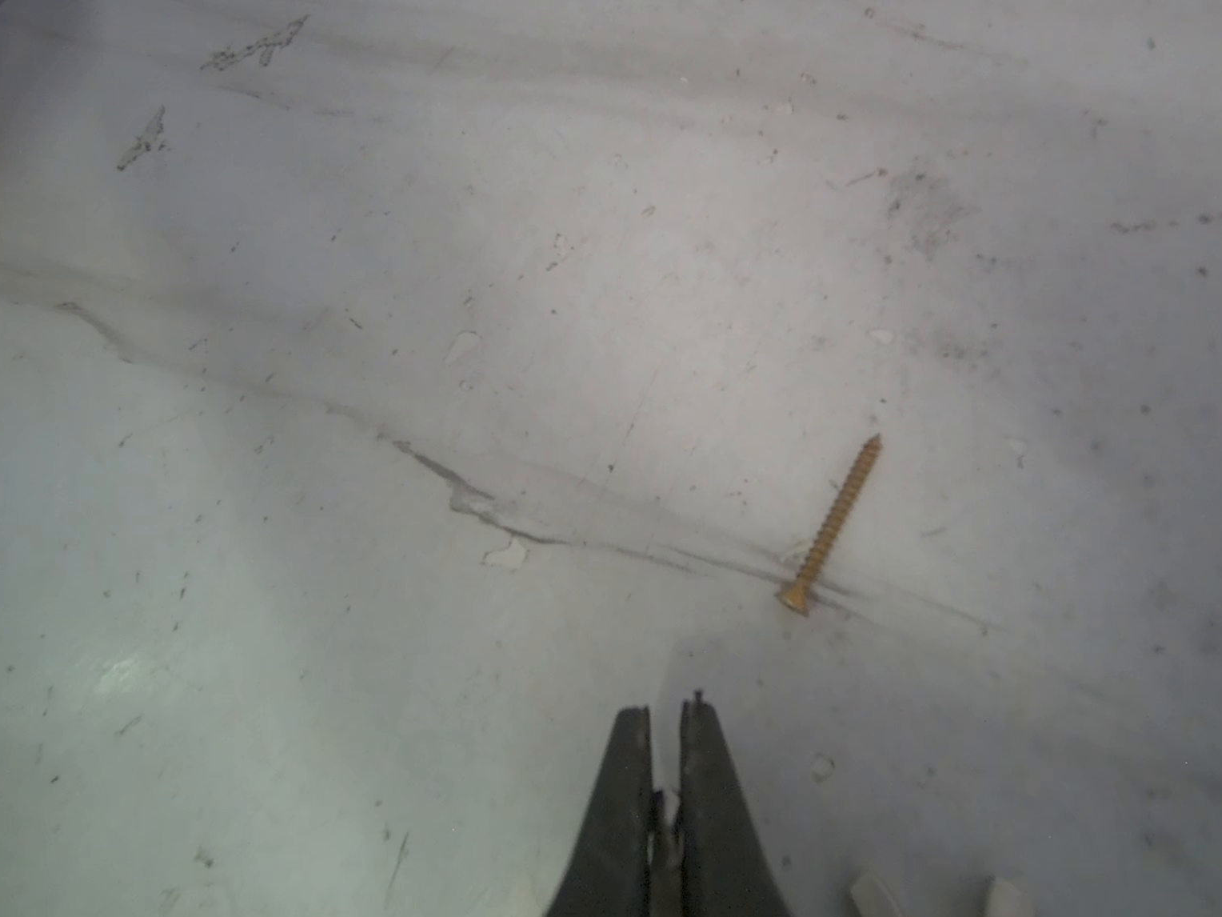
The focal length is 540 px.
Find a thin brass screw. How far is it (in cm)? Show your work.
Location: (794, 593)
Endpoints: (790, 608), (865, 442)
Span in pixels = sqrt((865 - 790)^2 + (608 - 442)^2) = 182 px
True span ≈ 3.6 cm
Depth = focal length * true span / span in pixels = 540 * 3.6 / 182 = 10.7 cm
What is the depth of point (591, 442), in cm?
13.0
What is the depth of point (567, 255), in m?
0.148
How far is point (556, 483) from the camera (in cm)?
12.8
